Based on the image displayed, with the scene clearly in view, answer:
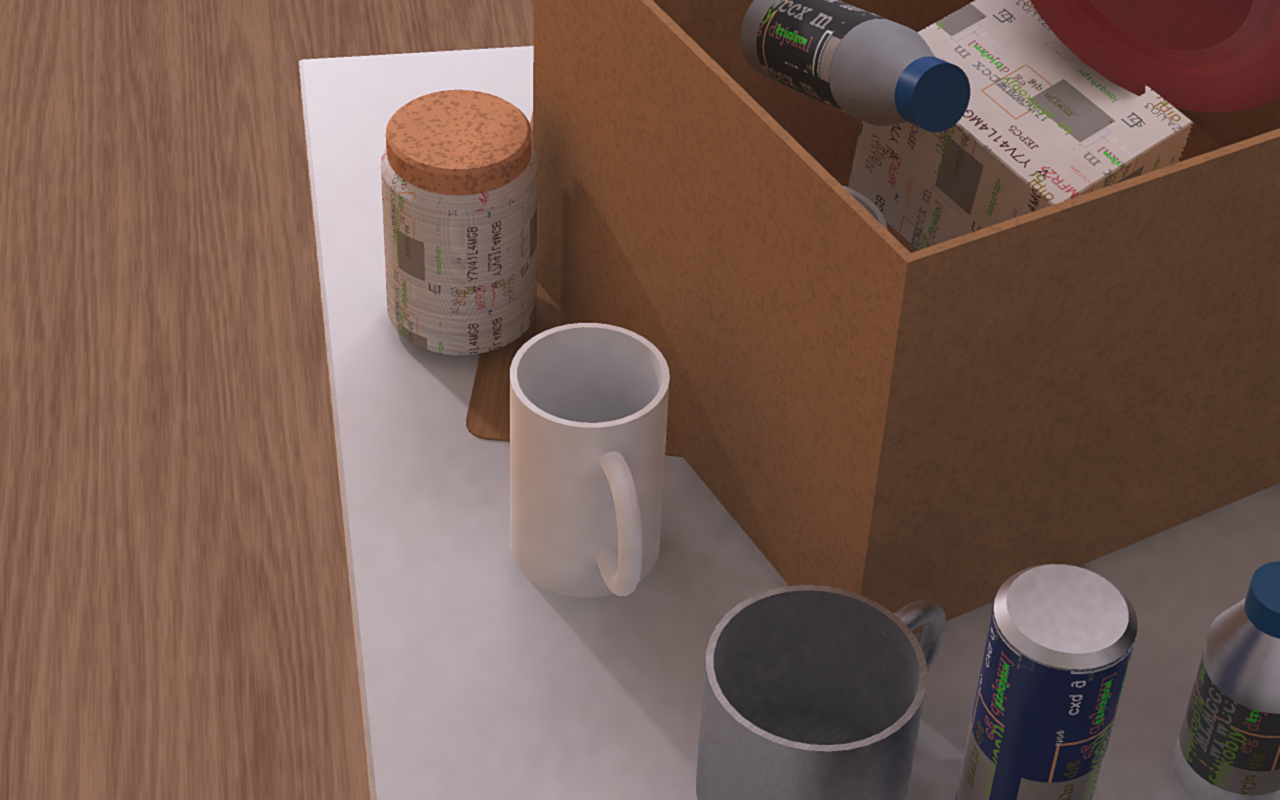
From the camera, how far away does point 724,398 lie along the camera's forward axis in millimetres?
1055

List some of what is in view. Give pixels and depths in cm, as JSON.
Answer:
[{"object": "jar", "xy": [460, 222], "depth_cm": 110.3}]

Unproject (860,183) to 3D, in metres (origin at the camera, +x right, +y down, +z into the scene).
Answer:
(0.107, -0.105, 1.141)

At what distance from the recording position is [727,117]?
0.969 metres

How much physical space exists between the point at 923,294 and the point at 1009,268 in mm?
41

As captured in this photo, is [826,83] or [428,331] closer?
[826,83]

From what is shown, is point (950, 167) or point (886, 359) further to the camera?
point (950, 167)

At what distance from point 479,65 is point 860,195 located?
331mm

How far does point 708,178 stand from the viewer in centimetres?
100.2

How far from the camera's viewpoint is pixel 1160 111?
107.2cm

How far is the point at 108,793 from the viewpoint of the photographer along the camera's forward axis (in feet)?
6.958

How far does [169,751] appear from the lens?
215.9 cm

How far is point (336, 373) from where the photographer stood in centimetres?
115.4

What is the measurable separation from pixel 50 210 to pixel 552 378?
184.4 cm

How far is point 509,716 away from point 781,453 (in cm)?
16.2

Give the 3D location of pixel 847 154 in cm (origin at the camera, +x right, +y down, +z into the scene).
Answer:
(11.2, -13.3, 127.5)

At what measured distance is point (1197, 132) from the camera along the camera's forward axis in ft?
4.355
